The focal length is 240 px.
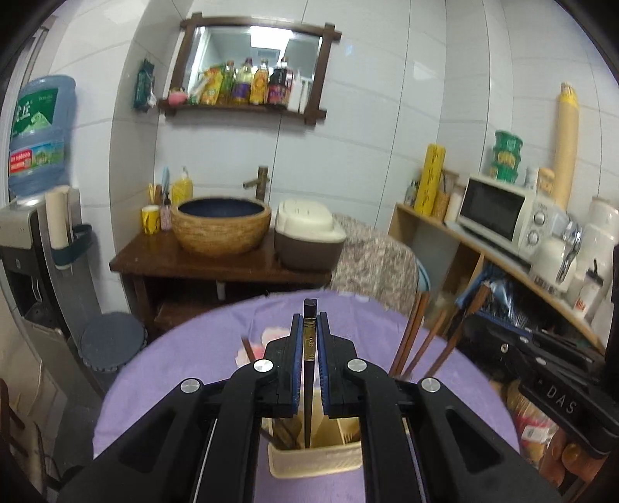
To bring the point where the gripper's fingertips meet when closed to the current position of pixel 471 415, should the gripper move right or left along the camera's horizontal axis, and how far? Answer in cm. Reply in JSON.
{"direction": "right", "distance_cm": 4.6}

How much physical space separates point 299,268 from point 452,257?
2.616 feet

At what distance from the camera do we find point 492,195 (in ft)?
2.36

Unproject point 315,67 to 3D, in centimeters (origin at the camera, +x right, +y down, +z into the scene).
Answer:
(2.5, -88.6, 83.0)

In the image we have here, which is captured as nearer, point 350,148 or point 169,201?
point 169,201

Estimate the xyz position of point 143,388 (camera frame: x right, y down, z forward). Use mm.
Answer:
(-282, 216, 282)

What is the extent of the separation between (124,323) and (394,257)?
105.6cm

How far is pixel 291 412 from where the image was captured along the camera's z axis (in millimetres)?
65

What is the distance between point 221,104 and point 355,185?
29.70 inches

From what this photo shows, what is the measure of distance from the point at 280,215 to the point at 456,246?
0.87 metres

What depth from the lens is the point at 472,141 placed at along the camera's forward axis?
33.95 inches

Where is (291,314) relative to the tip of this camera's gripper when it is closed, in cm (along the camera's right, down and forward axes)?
(-4.4, 9.0, 40.5)

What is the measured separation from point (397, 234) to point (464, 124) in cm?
76.3

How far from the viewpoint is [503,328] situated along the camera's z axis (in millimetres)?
107

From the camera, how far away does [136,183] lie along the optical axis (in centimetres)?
73.7

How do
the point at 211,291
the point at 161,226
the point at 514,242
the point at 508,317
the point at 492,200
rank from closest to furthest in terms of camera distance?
the point at 508,317 → the point at 514,242 → the point at 492,200 → the point at 161,226 → the point at 211,291

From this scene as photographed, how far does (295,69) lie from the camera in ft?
2.75

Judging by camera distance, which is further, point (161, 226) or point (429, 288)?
point (429, 288)

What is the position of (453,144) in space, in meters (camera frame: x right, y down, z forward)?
(0.765, -0.619, 0.992)

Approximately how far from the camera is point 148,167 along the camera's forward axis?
2.695 feet

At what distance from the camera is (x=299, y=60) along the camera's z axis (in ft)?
2.69

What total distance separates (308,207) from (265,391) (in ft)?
2.46

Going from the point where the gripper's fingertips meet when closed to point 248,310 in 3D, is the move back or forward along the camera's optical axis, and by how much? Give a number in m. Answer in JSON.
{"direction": "forward", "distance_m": 0.384}

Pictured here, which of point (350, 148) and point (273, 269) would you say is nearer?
point (273, 269)

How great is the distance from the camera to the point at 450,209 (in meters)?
0.97

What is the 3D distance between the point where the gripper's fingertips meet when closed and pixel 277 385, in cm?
6.0

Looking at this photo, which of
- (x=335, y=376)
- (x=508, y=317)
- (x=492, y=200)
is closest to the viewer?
(x=335, y=376)
